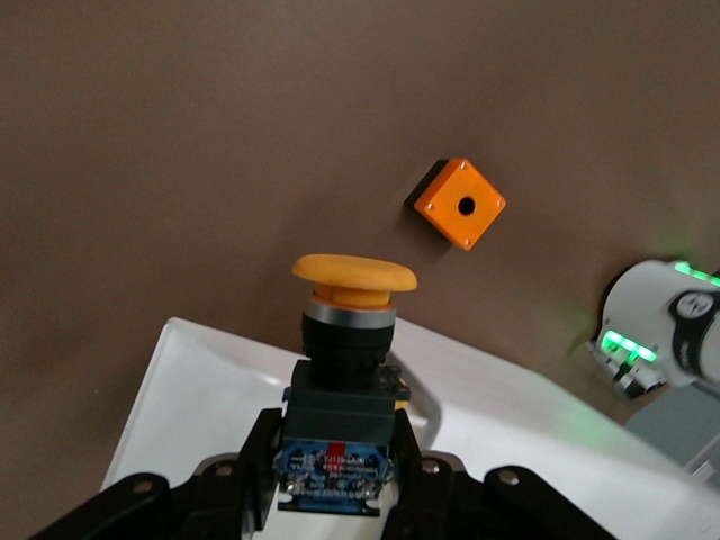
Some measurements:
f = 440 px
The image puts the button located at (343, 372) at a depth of 5.0 inches.
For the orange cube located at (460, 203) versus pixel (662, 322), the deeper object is pixel (662, 322).
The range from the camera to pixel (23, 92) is 15.7 inches.
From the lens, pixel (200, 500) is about 4.0 inches away.
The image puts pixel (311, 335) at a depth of 5.1 inches.
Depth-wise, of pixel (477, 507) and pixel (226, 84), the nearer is pixel (477, 507).
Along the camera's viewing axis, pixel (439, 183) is 19.1 inches out.
